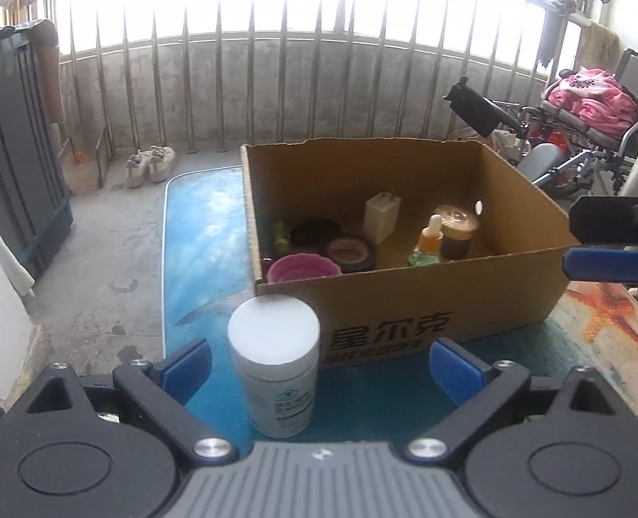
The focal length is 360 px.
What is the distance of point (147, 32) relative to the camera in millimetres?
1292

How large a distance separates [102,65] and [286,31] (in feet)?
2.965

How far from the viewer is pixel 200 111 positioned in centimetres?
159.4

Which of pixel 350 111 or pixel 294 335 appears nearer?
pixel 294 335

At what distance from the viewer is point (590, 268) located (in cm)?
14.2

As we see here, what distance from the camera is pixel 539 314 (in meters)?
0.328

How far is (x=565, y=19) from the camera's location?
49.53 inches

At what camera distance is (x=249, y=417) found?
0.836ft

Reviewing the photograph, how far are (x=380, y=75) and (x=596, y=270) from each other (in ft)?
5.461

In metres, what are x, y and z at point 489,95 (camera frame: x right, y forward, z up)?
(0.891, 1.618, 0.855)

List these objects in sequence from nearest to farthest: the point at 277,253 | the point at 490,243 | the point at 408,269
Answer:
the point at 408,269 → the point at 277,253 → the point at 490,243

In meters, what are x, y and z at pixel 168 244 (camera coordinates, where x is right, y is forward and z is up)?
(-0.179, 0.407, 0.017)

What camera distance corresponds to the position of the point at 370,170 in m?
0.417

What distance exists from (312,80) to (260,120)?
318 millimetres

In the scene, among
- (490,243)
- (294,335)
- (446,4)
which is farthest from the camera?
(446,4)

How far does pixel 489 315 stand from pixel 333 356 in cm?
14.3

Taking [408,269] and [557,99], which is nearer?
[408,269]

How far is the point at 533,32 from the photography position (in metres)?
1.375

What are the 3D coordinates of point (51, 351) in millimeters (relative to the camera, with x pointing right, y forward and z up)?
(-710, 755, -248)

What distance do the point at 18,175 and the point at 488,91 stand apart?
205.2 centimetres

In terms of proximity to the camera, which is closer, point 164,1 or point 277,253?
point 277,253

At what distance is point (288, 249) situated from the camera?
15.37 inches

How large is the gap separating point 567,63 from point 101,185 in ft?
8.232
